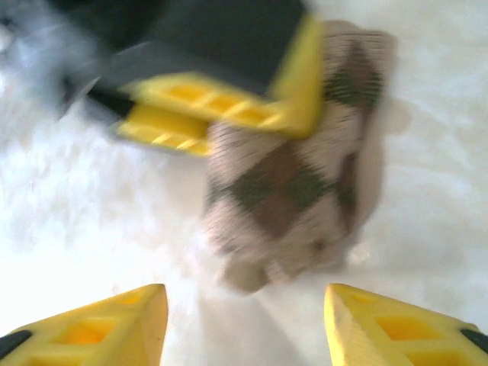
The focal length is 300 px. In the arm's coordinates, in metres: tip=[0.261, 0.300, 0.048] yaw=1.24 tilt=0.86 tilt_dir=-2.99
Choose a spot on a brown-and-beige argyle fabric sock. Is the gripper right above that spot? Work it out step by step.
Brown-and-beige argyle fabric sock: pixel (280, 213)
Where the gripper would land: (291, 292)
Offset right in the image ≈ 0.009 m (as if seen from straight overhead; perspective puts the point's pixel left of the landing spot)
Offset up in the image ≈ 0.027 m
Image right, in the arm's axes = (cos(yaw), sin(yaw)) = (cos(1.24), sin(1.24)) = (0.325, 0.946)
Image up, in the arm's axes = (-sin(yaw), cos(yaw)) = (-0.946, 0.325)
Move = offset right × image right + offset up × image up = 0.009 × (0.325, 0.946) + 0.027 × (-0.946, 0.325) = (-0.023, 0.017) m
Goal = tip + move = (0.261, 0.300) + (-0.023, 0.017) = (0.238, 0.317) m
Length of the move = √((-0.023)² + 0.017²) = 0.029 m
Lined up (within 0.02 m)? 0.029 ≥ 0.02, so no
